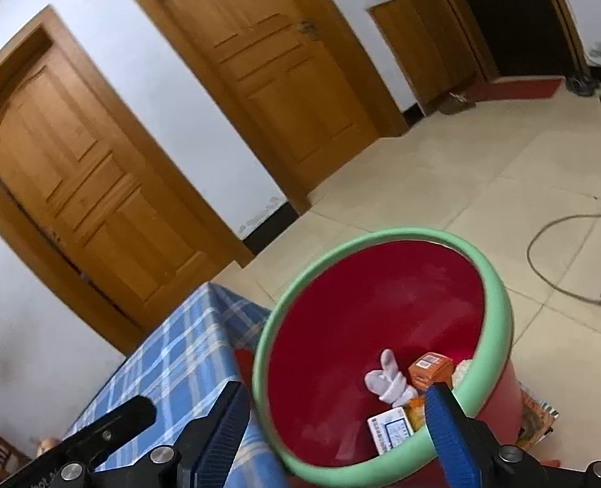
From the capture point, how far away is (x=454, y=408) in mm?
85

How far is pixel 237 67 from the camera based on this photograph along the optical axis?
1.841 metres

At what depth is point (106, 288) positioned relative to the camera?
190.3 cm

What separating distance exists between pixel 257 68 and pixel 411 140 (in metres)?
1.061

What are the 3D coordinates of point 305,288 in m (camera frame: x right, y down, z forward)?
(0.006, 0.049, 0.365)

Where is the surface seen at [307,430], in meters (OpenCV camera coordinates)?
(0.004, 0.196, 0.318)

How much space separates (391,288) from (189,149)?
157.6cm

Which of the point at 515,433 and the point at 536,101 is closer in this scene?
the point at 515,433

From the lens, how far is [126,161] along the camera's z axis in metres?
1.734

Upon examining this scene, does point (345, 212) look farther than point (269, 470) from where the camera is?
Yes

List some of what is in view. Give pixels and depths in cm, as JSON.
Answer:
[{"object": "white glove", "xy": [390, 380], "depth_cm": 40.8}, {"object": "orange box", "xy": [432, 368], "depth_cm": 39.0}, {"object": "blue plaid cloth", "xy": [184, 363], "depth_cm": 36.5}]

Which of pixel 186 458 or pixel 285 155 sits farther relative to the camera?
pixel 285 155

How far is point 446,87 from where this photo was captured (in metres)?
2.163

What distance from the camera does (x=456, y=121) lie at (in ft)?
6.084

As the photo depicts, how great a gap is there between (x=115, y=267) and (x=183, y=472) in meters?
2.153

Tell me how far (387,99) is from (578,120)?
1193 mm

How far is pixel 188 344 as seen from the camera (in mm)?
394

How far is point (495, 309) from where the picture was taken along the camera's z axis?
0.183 m
